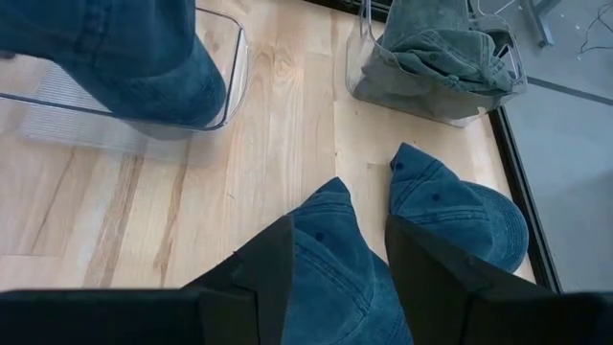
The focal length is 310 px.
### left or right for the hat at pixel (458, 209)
For the hat at pixel (458, 209), it's right.

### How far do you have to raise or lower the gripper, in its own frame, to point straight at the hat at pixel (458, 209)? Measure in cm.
Shift 11.4 centimetres down.

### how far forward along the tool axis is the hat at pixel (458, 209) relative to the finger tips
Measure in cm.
Roughly 23.6 centimetres ahead of the tips.

